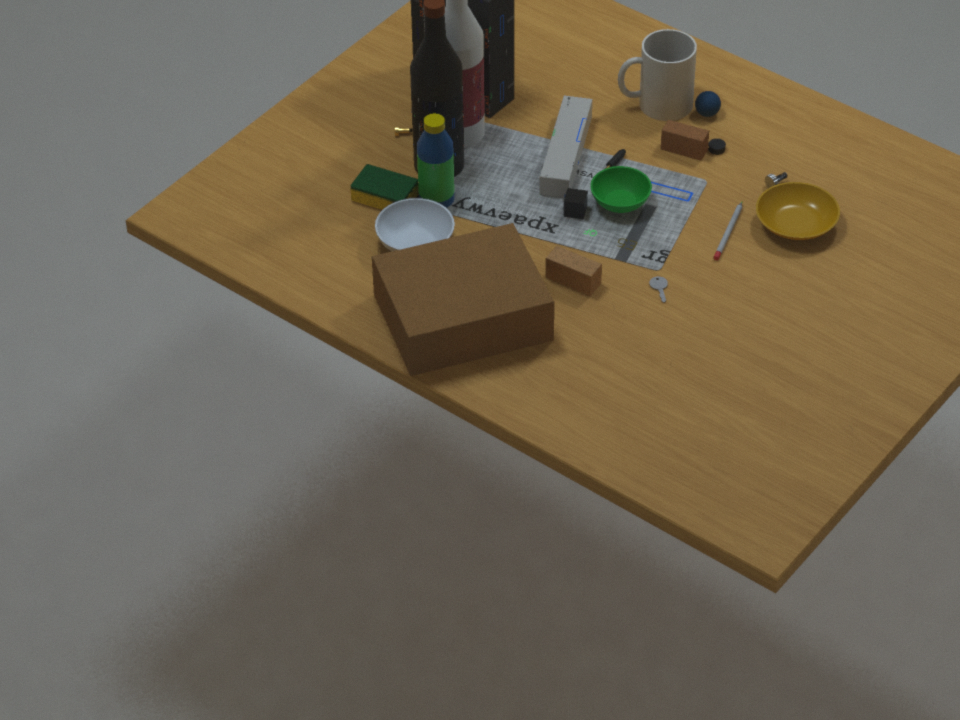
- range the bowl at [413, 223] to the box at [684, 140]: 0.43 metres
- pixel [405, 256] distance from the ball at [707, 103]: 0.59 metres
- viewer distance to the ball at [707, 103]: 3.76 metres
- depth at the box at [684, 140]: 3.70 metres
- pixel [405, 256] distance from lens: 3.46 metres
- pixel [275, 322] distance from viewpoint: 4.79 metres
